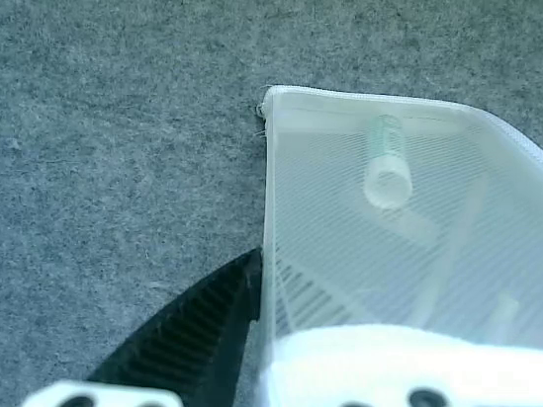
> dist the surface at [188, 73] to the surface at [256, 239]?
0.104m
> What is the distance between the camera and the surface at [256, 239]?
0.267m
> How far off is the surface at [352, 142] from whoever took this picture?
0.245m
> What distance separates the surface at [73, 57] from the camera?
0.256m
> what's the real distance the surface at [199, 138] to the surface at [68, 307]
0.130m
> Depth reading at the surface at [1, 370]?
0.280m
